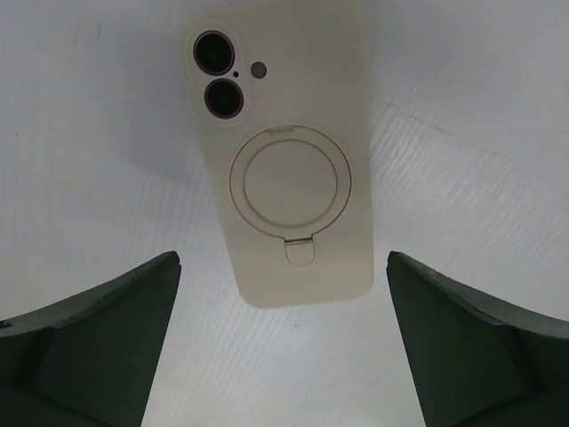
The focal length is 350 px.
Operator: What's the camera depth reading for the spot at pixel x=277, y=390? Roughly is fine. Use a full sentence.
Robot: The distance between the lens and the spot at pixel x=277, y=390 is 247 mm.
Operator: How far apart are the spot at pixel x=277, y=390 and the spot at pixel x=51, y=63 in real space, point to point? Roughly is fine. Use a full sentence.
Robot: The Euclidean distance from the spot at pixel x=277, y=390 to the spot at pixel x=51, y=63 measures 234 mm.
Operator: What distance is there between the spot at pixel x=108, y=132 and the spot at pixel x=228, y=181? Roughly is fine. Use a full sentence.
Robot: Measured point to point, the spot at pixel x=108, y=132 and the spot at pixel x=228, y=181 are 61 mm apart.
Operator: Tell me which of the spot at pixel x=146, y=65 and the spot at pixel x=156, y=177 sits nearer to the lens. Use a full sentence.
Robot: Of the spot at pixel x=146, y=65 and the spot at pixel x=156, y=177, the shallower in depth is the spot at pixel x=146, y=65.
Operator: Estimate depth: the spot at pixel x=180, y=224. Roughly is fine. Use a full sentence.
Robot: The camera sees the spot at pixel x=180, y=224 at a depth of 186 mm.
